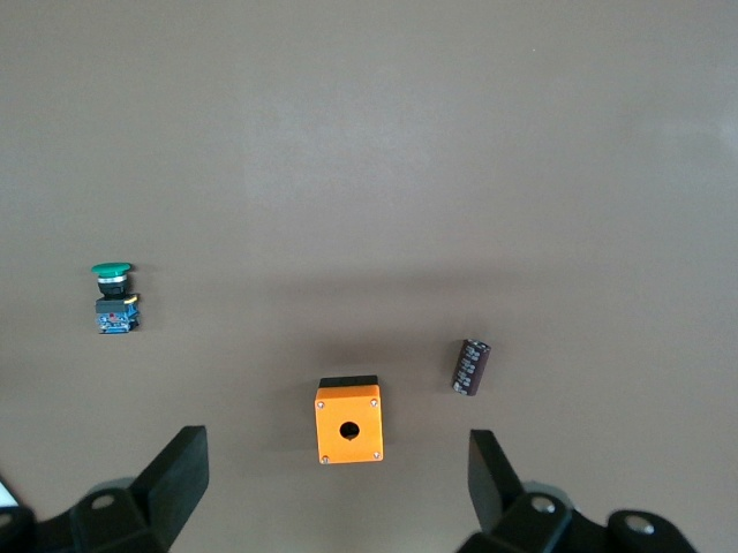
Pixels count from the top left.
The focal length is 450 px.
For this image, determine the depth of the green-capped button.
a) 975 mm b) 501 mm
b) 501 mm
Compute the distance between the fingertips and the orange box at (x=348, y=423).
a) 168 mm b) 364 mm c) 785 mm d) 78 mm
b) 364 mm
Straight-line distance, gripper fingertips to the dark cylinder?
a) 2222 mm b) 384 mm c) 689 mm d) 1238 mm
b) 384 mm
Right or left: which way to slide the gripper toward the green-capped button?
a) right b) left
b) left
